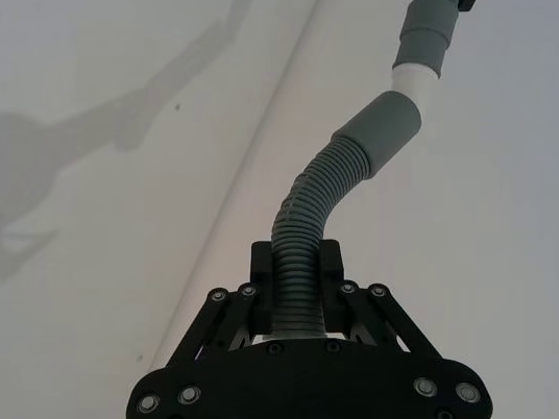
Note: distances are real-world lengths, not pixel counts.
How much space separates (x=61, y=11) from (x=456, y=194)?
1.308ft

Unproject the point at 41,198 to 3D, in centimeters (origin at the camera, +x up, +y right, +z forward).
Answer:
(0.6, -13.2, 22.6)

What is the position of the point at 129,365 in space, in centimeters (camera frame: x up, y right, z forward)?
(-13.2, -12.7, 34.6)

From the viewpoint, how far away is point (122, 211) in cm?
27.9

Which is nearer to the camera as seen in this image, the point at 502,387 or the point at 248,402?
the point at 248,402

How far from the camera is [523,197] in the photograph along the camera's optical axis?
0.413 meters

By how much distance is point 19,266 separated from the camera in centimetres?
22.9

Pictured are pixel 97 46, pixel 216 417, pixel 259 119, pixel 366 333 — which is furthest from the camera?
pixel 259 119

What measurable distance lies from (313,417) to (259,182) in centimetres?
32.0

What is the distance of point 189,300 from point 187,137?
6.38 inches

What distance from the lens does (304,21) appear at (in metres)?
0.368

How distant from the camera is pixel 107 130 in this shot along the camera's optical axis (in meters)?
0.245

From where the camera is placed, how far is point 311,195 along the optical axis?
0.559 ft

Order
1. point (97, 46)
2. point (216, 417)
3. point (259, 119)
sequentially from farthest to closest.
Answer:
point (259, 119) > point (97, 46) > point (216, 417)

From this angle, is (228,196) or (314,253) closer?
(314,253)

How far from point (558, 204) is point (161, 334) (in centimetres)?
39.5

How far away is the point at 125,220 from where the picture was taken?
28.4 centimetres

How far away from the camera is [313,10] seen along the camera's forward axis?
1.225 ft

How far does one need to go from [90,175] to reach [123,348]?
6.25 inches

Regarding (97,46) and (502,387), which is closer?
(97,46)

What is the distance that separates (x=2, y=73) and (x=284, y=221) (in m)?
0.148

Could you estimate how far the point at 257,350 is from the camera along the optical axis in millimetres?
116

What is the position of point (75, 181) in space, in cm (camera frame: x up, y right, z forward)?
(1.6, -12.0, 24.0)
